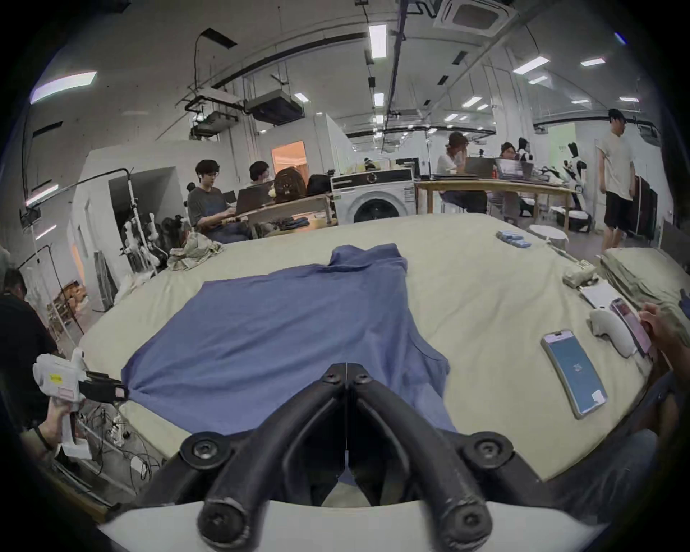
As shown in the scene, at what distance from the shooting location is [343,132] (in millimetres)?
6364

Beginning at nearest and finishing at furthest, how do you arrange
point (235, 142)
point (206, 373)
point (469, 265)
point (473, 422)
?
point (473, 422), point (206, 373), point (469, 265), point (235, 142)

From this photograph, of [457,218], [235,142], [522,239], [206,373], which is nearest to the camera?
[206,373]

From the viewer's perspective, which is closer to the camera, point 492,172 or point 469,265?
point 469,265

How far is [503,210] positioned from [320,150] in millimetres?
5447

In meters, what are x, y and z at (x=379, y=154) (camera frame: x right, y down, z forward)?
(1.315, -4.620, 6.802)

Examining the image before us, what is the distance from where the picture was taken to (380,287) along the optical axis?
0.41m

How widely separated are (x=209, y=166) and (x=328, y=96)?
599.6cm

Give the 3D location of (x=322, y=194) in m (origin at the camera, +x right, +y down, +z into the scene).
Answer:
(-0.165, -0.603, 1.421)

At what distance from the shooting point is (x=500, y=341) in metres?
0.24

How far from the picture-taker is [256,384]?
0.24m

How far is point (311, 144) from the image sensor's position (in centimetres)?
536.9

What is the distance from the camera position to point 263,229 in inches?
80.31

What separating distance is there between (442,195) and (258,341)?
100.30 inches

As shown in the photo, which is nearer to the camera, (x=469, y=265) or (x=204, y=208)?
(x=469, y=265)

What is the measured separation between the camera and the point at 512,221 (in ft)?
5.58

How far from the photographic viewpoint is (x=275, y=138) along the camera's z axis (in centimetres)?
522.9

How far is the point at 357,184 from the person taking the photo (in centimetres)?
134.7

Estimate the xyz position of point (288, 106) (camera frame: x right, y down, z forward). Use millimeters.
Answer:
(-1518, -4530, 4086)

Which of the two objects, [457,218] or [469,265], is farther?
[457,218]

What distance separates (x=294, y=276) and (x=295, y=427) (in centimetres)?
49.5

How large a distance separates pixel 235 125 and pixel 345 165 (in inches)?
154.52

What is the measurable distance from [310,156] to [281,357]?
6.56 m
